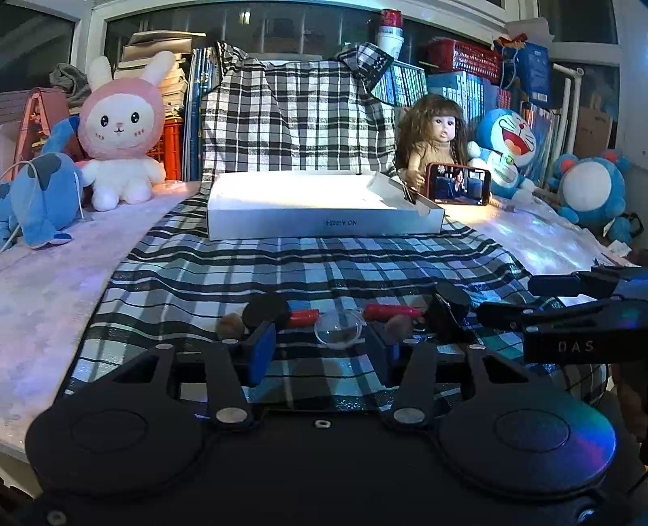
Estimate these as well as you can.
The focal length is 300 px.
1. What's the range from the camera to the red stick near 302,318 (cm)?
20.5
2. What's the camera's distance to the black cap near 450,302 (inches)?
8.2
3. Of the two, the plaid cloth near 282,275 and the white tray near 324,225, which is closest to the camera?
plaid cloth
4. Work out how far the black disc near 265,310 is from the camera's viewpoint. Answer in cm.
20.0
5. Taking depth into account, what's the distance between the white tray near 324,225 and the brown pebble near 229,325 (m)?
0.186
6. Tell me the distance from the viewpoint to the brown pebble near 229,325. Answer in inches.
7.3
